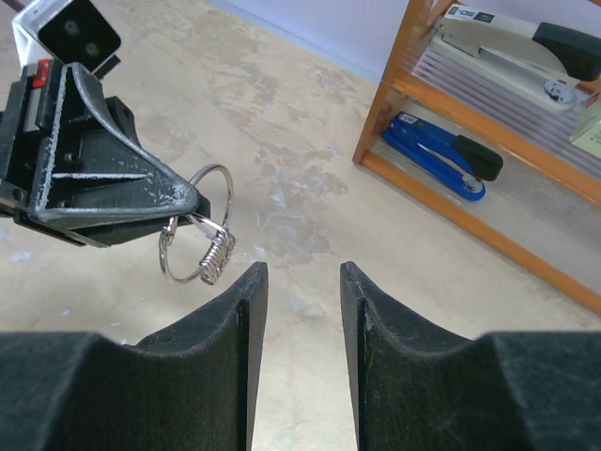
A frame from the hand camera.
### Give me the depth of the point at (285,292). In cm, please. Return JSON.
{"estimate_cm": 41.9}

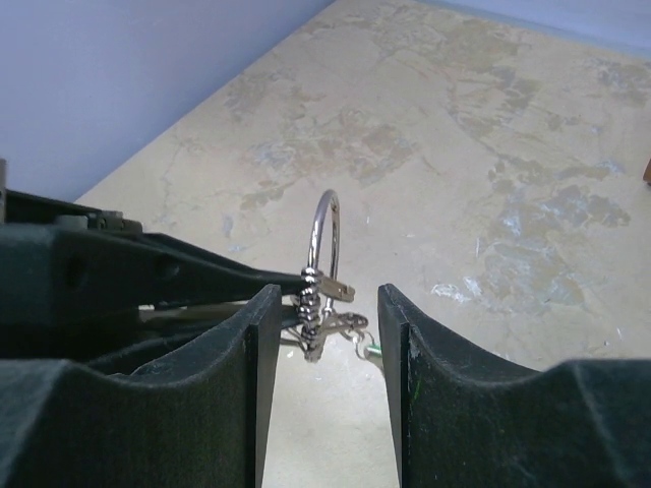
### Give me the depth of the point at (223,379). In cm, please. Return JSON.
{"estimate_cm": 6.9}

